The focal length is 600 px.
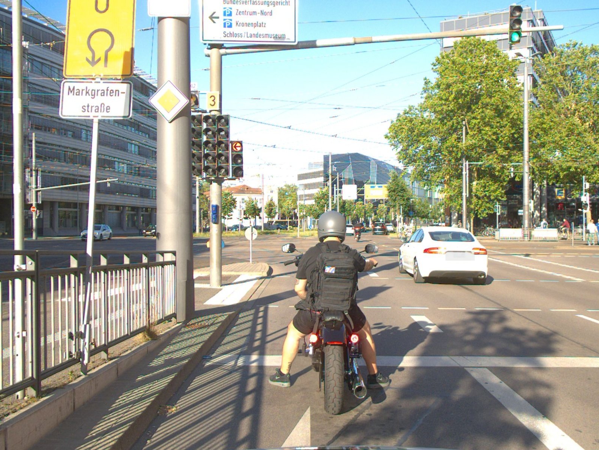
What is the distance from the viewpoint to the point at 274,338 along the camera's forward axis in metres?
8.09

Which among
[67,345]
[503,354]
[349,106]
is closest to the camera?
[67,345]

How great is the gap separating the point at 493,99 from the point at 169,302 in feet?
182

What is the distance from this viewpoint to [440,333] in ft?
27.6

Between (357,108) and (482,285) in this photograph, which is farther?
(357,108)

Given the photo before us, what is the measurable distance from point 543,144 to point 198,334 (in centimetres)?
6218

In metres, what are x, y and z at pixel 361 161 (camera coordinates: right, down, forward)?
(4.43, -4.34, 43.38)

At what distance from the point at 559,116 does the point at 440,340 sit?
62118mm

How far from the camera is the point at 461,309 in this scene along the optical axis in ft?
35.4

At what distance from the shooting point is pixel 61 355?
4.75m

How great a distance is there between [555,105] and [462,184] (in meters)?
13.5

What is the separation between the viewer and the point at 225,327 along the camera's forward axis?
8594mm

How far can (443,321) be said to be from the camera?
944 cm

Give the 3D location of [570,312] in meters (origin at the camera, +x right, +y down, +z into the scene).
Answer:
(4.84, 1.48, 10.60)

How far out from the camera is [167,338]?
7.26 metres

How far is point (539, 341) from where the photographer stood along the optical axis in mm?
7851

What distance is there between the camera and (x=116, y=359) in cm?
565

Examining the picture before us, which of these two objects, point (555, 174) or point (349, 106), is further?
point (555, 174)

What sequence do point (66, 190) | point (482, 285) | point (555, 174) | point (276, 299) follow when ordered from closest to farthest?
point (276, 299)
point (482, 285)
point (555, 174)
point (66, 190)

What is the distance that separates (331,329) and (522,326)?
5.28m

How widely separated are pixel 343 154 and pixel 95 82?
3133cm

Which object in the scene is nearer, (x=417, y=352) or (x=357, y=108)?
(x=417, y=352)

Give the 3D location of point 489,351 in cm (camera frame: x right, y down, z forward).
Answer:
(234, 149, 737)
